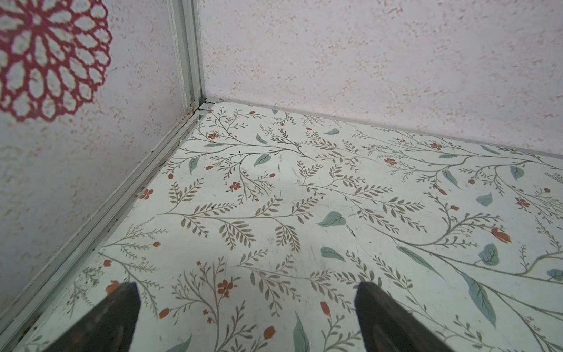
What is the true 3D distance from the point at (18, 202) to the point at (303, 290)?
27.9 cm.

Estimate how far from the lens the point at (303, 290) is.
21.1 cm.

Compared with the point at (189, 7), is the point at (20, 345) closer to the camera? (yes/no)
Yes.

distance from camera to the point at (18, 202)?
18.9 cm.

